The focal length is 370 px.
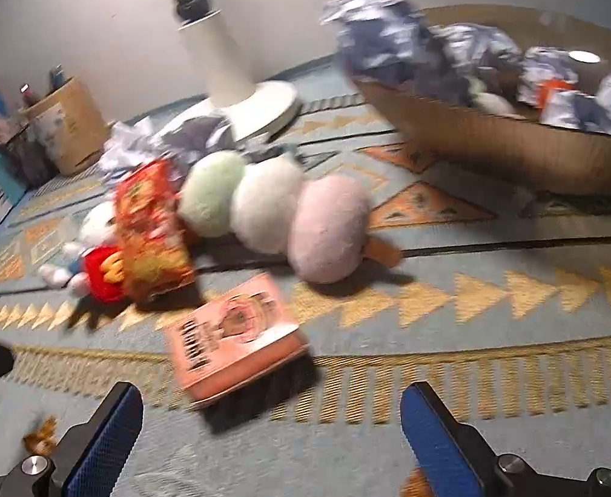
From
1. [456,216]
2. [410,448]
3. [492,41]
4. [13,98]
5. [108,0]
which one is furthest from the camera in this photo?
[13,98]

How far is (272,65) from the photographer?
408 mm

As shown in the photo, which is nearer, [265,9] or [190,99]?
[265,9]

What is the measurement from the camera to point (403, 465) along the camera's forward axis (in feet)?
0.379

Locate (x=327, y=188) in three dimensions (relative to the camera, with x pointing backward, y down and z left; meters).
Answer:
(-0.181, -0.029, -0.011)

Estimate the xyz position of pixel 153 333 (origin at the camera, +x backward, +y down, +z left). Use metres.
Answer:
(-0.194, 0.047, 0.085)

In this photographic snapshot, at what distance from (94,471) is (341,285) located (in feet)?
0.461

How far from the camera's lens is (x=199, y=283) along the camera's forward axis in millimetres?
213

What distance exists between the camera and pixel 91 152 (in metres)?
0.432

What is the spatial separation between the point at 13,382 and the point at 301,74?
419 millimetres

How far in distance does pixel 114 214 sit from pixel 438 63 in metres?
0.197

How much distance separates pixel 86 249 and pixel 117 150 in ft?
0.336

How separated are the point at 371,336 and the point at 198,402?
0.260 ft

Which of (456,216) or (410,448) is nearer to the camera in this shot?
(410,448)

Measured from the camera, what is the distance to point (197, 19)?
307mm

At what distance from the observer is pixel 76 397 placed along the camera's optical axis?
0.568ft

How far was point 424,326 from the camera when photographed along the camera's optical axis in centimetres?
15.5

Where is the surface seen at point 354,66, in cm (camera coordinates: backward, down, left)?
(-15.9, -8.5, -2.4)

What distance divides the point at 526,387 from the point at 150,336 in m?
0.190

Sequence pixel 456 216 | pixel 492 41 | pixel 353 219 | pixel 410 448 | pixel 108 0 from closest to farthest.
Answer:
pixel 410 448 → pixel 353 219 → pixel 456 216 → pixel 492 41 → pixel 108 0

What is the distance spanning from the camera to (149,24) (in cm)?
37.3

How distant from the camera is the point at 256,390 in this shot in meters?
0.154

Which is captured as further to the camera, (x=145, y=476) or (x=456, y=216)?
(x=456, y=216)
